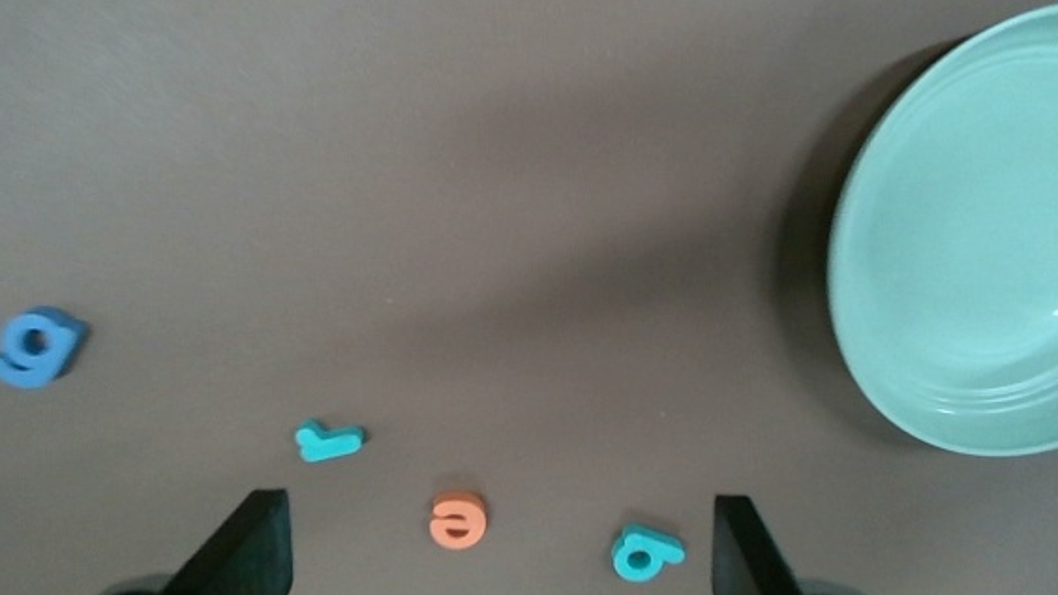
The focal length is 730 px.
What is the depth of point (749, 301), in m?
0.322
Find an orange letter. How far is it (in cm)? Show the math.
Position in the image: (458, 524)
Opposite edges: (432, 520), (486, 520)
Size in pixels = 486 − 432 = 54 px
True size ≈ 2.4 cm
Depth = focal length × true size / size in pixels = 730 × 2.4 / 54 = 32.4 cm
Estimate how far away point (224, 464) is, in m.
0.314
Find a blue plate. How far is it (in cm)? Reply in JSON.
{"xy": [991, 267], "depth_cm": 32.8}
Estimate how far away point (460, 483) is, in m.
0.330
